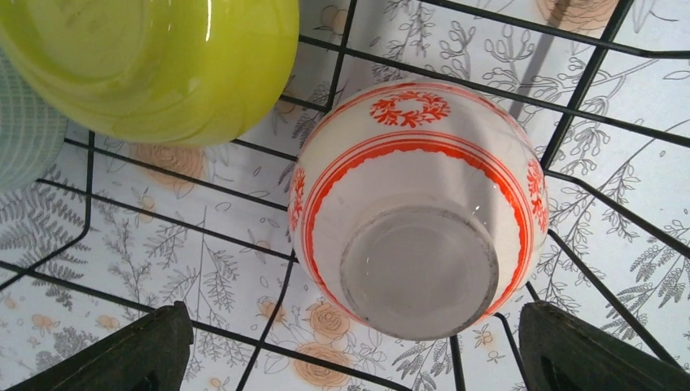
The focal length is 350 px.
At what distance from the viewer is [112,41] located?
111 mm

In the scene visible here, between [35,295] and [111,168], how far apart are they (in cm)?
13.8

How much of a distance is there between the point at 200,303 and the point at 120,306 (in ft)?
0.216

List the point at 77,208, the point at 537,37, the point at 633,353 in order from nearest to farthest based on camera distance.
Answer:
the point at 633,353 < the point at 537,37 < the point at 77,208

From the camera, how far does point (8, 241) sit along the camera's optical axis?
0.805ft

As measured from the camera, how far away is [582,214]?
7.12 inches

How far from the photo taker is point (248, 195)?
8.06 inches

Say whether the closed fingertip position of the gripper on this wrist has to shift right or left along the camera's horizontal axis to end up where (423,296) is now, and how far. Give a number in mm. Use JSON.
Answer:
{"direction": "right", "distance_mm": 20}

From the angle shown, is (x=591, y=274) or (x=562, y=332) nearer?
(x=562, y=332)

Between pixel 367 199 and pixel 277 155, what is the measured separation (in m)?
0.099

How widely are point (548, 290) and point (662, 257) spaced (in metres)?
0.058

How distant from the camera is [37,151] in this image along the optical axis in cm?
18.1

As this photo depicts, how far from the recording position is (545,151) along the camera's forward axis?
172 mm

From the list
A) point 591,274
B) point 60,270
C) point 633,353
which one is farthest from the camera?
point 60,270

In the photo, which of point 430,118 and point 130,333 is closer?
point 130,333

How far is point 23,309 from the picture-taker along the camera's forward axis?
0.883 feet

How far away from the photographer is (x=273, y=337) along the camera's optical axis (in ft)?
0.792

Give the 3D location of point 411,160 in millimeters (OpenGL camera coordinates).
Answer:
(19, 10, -106)

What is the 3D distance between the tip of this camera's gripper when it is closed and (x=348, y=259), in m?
0.017

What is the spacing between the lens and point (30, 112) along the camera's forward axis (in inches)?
6.54

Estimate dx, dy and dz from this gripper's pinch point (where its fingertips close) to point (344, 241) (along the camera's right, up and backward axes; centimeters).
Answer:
(-0.2, 2.0, -1.3)

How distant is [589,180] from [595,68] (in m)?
0.053

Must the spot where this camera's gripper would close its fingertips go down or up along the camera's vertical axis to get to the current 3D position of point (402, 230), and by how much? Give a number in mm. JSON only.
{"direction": "up", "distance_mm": 25}

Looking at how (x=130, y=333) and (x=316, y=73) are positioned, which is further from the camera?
(x=316, y=73)

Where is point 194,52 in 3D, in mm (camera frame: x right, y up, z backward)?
(-47, 44, -109)

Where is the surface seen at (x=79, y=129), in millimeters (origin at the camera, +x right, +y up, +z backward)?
(-157, 38, -205)

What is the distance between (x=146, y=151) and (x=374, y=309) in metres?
0.172
